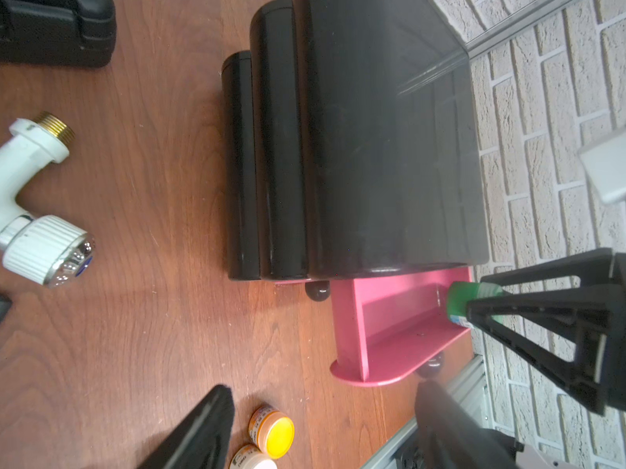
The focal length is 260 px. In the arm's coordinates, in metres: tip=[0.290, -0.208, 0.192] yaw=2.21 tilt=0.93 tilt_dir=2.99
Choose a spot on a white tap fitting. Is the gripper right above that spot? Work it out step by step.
White tap fitting: pixel (42, 248)
Where the gripper would land: (180, 325)
Offset right in the picture ~ -0.085 m
Offset up in the picture ~ 0.055 m
Picture right, in the arm's axes = (cos(yaw), sin(yaw)) = (cos(2.21), sin(2.21)) = (-0.597, 0.803)
Picture up, in the arm's axes = (-sin(yaw), cos(yaw)) = (-0.803, -0.597)
Move = offset right * picture right + offset up * picture up = -0.085 * (-0.597, 0.803) + 0.055 * (-0.803, -0.597) = (0.007, -0.101) m
Goal = tip + move = (0.290, -0.208) + (0.007, -0.101) = (0.297, -0.309) m
Length of the move = sqrt(0.007**2 + (-0.101)**2) = 0.101 m
Lined up (within 0.02 m)? 0.101 >= 0.02, so no
